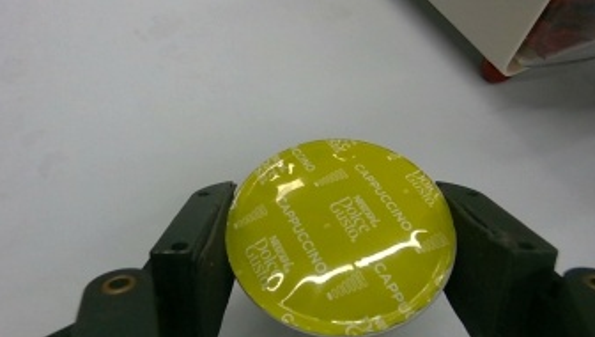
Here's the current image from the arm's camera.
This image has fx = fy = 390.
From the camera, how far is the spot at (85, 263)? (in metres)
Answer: 0.137
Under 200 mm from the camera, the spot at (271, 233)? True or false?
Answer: true
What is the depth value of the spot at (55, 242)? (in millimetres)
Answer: 141
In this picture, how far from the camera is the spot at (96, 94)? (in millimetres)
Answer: 184
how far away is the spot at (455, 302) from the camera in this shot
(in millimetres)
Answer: 88
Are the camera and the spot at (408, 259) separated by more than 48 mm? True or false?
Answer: true
